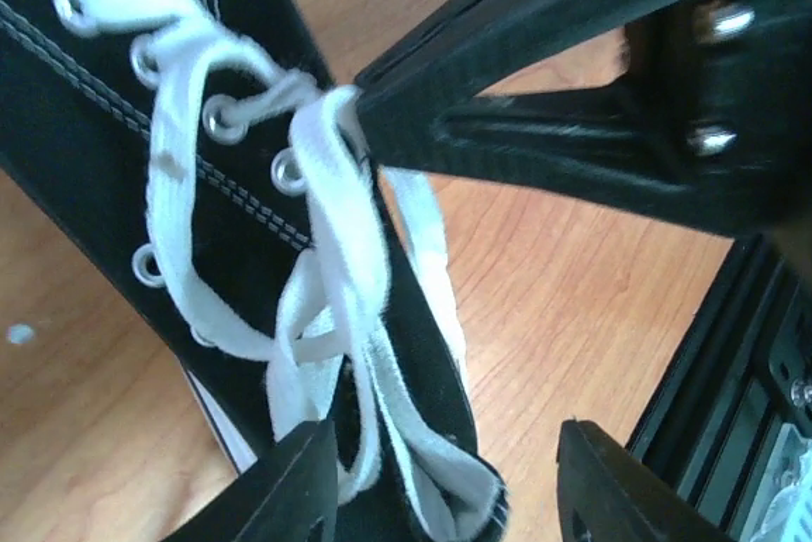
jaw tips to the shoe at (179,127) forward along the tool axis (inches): 1.3
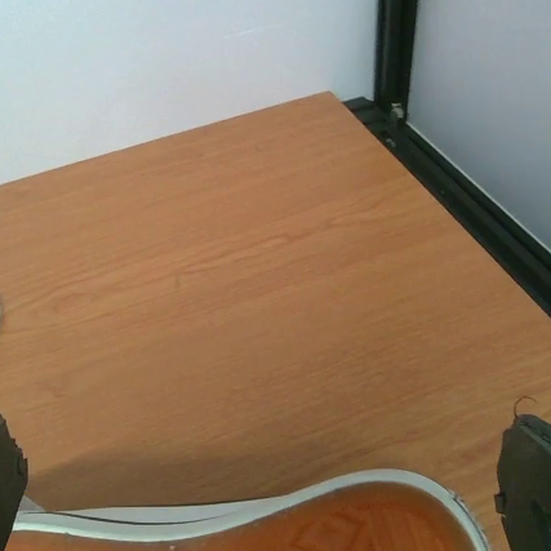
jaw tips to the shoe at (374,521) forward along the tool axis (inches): 3.4
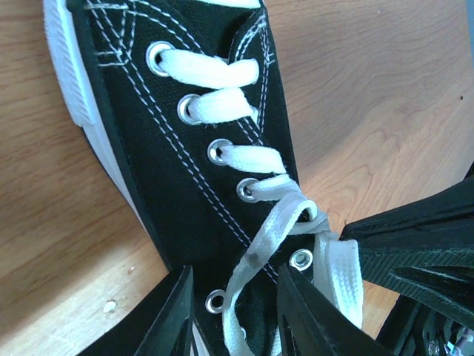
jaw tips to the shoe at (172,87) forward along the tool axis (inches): 0.7
